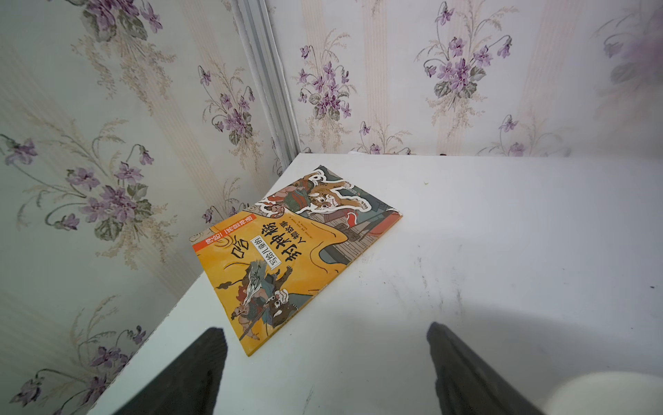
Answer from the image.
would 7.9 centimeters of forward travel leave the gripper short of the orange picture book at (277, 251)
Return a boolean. true
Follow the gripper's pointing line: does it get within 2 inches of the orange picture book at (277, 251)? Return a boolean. false
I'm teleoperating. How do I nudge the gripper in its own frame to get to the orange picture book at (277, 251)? left by 6.2 centimeters, down by 9.0 centimeters, forward by 17.0 centimeters
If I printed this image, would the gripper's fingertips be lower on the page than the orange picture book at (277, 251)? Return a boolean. true
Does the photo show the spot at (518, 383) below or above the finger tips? below
